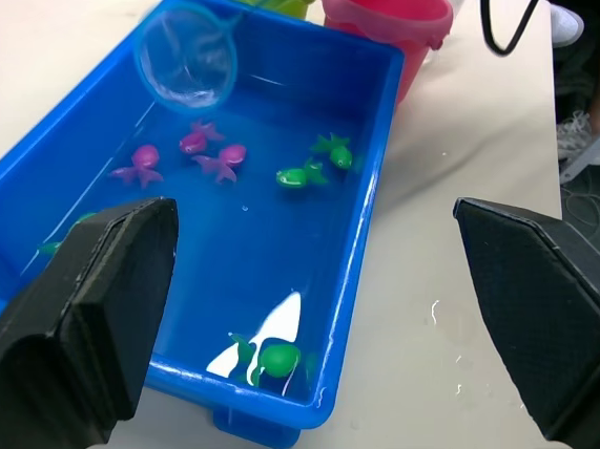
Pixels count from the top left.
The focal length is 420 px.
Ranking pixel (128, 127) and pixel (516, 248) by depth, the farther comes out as pixel (128, 127).
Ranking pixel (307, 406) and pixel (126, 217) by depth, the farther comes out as pixel (307, 406).
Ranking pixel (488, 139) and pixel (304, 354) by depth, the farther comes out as pixel (488, 139).
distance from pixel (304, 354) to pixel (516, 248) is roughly 7 inches
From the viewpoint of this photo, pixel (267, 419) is 6 inches away.
